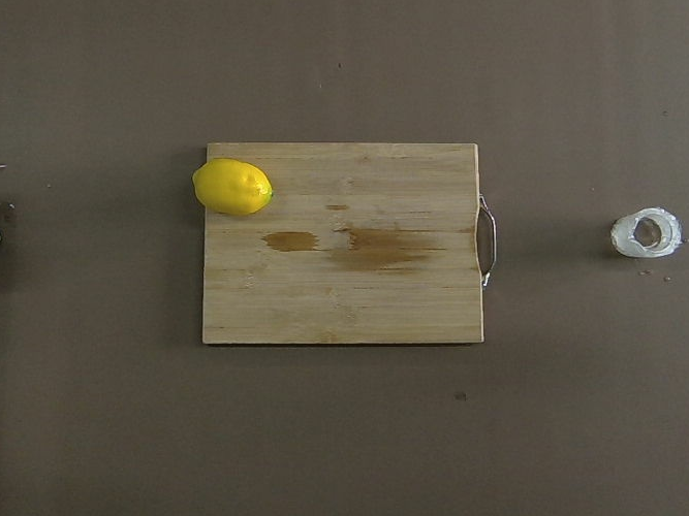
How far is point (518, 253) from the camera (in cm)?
87.5
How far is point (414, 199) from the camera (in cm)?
86.0
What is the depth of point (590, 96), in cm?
89.8
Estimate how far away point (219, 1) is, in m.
0.92
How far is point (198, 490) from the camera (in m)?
0.83
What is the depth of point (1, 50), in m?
0.90
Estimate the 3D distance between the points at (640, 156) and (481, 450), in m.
0.41
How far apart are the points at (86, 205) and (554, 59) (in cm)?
62.0
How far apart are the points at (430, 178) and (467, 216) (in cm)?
6.5
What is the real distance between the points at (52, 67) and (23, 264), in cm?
25.0
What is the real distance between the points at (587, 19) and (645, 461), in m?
0.56
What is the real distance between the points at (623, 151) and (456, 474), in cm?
44.8
